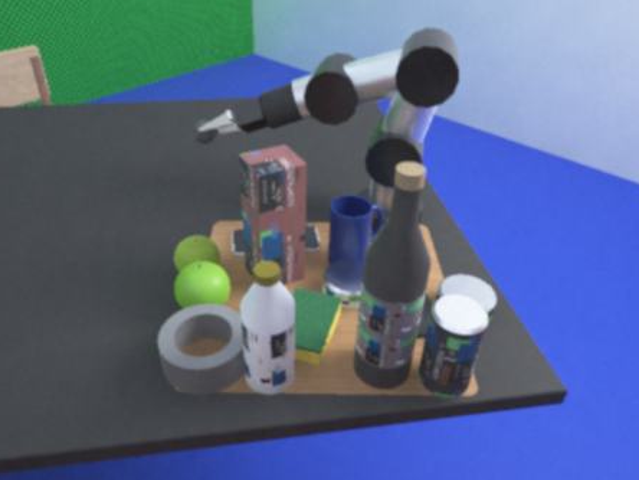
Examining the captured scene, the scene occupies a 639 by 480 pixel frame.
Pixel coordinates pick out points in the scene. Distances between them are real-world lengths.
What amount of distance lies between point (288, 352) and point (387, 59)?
0.49 meters

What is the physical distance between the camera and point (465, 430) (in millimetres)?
1586

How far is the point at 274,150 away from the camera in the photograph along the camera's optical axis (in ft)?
2.50

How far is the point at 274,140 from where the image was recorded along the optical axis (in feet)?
4.14

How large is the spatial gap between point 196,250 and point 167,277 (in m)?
0.08

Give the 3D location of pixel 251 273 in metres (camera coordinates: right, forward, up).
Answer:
(-0.110, 0.855, -0.053)

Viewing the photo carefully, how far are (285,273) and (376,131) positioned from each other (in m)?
0.30

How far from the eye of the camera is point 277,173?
0.72 meters

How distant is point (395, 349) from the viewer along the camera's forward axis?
2.120ft

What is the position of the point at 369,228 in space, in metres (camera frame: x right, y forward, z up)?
(0.078, 0.840, 0.019)

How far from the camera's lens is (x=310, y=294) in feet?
2.58

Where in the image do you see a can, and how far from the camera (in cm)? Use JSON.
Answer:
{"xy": [452, 345], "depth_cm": 62.4}

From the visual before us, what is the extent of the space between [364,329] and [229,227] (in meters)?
0.41

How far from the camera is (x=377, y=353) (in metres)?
0.65

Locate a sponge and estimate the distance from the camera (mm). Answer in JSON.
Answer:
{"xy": [314, 323], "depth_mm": 740}

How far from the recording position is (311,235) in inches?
37.06

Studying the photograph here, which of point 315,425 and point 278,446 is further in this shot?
point 278,446
